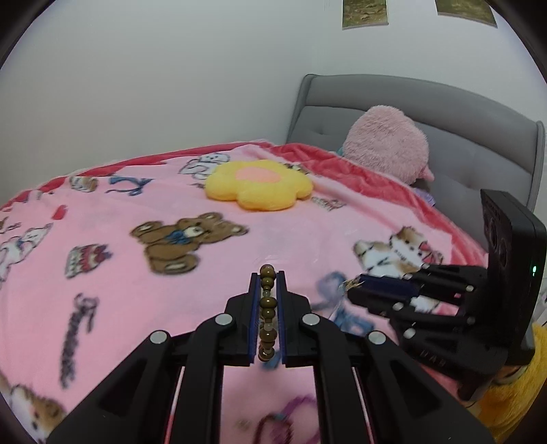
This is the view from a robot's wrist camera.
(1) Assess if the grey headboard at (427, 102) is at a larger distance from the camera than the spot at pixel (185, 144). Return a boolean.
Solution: false
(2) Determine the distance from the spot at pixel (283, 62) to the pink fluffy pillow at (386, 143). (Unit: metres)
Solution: Looks like 0.977 m.
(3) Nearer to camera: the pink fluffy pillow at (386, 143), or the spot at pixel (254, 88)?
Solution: Looks like the pink fluffy pillow at (386, 143).
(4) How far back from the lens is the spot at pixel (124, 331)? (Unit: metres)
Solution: Somewhere near 0.201 m.
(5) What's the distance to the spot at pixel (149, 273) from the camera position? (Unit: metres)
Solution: It's about 0.292 m away.
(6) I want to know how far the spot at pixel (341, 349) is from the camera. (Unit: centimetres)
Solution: 6.2 cm or so.
